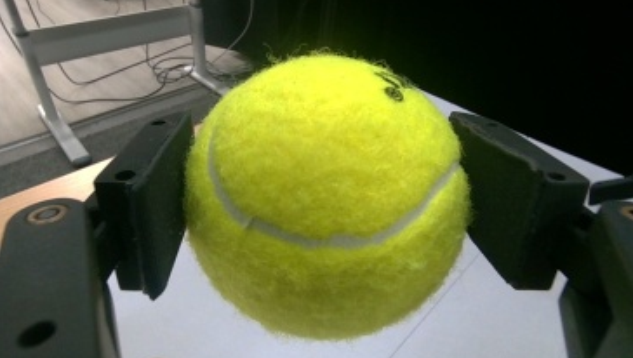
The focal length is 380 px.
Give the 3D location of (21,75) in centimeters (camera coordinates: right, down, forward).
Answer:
(-159.9, -56.2, 193.3)

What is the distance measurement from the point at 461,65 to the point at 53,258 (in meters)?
1.385

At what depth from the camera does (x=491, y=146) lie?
8.7 centimetres

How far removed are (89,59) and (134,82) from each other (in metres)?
0.442

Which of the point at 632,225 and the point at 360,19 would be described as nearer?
the point at 632,225

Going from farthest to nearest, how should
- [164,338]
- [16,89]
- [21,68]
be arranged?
[21,68] > [16,89] > [164,338]

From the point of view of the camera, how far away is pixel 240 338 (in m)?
0.292

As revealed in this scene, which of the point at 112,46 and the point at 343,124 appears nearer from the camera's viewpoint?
the point at 343,124

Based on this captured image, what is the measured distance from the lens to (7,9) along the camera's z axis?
1.291m

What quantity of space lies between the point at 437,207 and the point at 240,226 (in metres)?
0.034

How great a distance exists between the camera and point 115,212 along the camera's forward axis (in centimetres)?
7.1

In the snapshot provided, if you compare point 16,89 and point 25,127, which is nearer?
point 25,127

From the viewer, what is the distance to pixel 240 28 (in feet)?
6.488

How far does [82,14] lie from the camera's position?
269.5 centimetres

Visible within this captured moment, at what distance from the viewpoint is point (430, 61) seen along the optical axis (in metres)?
1.375

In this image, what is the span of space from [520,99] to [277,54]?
3.946ft

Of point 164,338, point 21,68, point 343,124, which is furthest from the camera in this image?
point 21,68

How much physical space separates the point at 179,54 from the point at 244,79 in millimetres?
531

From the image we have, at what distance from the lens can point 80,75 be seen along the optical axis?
2.003 m

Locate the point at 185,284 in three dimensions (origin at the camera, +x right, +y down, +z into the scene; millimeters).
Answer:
(-114, 91, 322)

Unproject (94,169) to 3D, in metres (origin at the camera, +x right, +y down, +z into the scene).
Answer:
(-0.275, -0.012, 0.452)

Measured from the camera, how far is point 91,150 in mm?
1508

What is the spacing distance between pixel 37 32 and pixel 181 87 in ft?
2.316
